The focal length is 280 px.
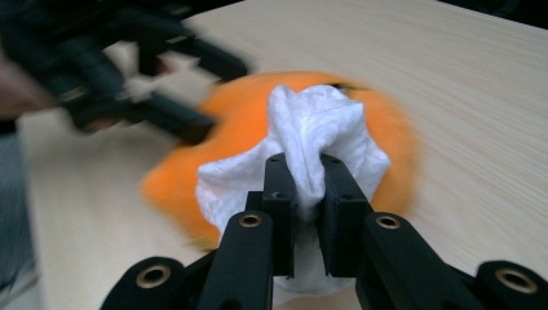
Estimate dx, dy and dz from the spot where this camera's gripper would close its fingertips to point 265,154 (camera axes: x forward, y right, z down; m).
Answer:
(-0.011, -0.012, -0.009)

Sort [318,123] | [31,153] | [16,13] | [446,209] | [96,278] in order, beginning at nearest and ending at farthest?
[318,123] → [16,13] → [96,278] → [446,209] → [31,153]

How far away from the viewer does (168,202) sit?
0.13m

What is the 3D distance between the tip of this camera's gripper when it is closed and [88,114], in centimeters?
10.4

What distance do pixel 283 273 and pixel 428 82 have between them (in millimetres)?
300

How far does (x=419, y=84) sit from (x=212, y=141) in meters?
0.26

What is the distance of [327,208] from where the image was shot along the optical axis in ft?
0.26

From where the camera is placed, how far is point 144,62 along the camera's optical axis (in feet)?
0.64

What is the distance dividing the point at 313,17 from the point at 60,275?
1.434 feet

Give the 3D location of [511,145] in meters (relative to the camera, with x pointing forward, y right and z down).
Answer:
(0.232, 0.198, -0.009)

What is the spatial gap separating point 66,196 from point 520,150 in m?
0.37

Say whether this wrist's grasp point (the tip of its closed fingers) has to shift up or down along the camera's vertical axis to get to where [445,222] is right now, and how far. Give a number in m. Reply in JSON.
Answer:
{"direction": "down", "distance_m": 0.037}

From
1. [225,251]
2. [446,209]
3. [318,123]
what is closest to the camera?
[225,251]

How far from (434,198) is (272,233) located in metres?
0.18

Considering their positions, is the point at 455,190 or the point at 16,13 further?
the point at 455,190

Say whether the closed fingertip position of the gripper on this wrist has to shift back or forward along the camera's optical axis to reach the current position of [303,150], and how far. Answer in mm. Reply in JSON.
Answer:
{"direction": "back", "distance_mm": 21}

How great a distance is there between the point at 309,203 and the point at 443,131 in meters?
0.22

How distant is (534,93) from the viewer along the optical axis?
0.909 ft

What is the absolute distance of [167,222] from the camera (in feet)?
0.65

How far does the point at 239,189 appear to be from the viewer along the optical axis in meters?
0.10

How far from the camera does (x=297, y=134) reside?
0.09 m

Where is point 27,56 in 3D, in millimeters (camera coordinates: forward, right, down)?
(130, -115, -47)

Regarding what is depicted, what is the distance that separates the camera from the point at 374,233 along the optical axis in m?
0.06

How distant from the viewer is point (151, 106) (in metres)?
0.14

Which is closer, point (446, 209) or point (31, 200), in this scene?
point (446, 209)

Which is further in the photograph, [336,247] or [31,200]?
[31,200]

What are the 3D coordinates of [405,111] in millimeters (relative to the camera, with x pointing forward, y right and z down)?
(269, 127, -43)
